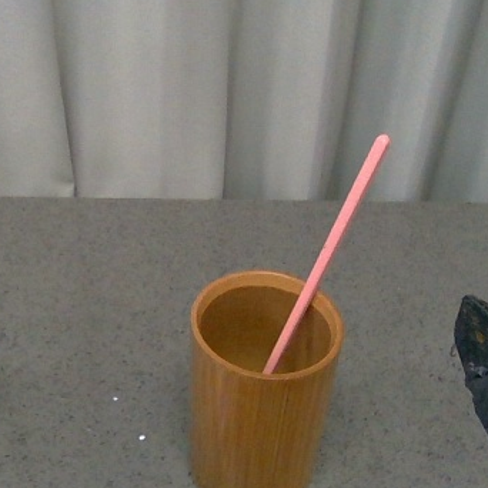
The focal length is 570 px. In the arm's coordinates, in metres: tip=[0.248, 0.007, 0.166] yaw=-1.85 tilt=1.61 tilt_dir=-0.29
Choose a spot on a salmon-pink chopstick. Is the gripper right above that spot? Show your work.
Salmon-pink chopstick: pixel (381, 143)
Spot straight below the gripper: below the picture
Error right in the picture ≈ 0.108 m
Error up in the picture ≈ 0.204 m
Picture right, in the arm's axes = (cos(yaw), sin(yaw)) = (cos(-1.85), sin(-1.85)) = (-0.276, -0.961)
Picture up, in the arm's axes = (-sin(yaw), cos(yaw)) = (0.961, -0.276)
Move = error right * picture right + error up * picture up = 0.108 * (-0.276, -0.961) + 0.204 * (0.961, -0.276) = (0.166, -0.160) m
New position = tip + move = (0.248, 0.007) + (0.166, -0.160) = (0.414, -0.153) m
Length of the move = sqrt(0.166^2 + (-0.160)^2) = 0.231 m
Lined up (within 0.02 m)? 0.231 >= 0.02, so no
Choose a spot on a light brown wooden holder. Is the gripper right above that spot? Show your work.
Light brown wooden holder: pixel (257, 424)
Spot straight below the gripper: below the picture
Error right in the picture ≈ 0.035 m
Error up in the picture ≈ 0.124 m
Picture right, in the arm's axes = (cos(yaw), sin(yaw)) = (cos(-1.85), sin(-1.85)) = (-0.276, -0.961)
Picture up, in the arm's axes = (-sin(yaw), cos(yaw)) = (0.961, -0.276)
Move = error right * picture right + error up * picture up = 0.035 * (-0.276, -0.961) + 0.124 * (0.961, -0.276) = (0.110, -0.068) m
New position = tip + move = (0.248, 0.007) + (0.110, -0.068) = (0.358, -0.061) m
Length of the move = sqrt(0.110^2 + (-0.068)^2) = 0.129 m
Lined up (within 0.02 m)? 0.129 >= 0.02, so no
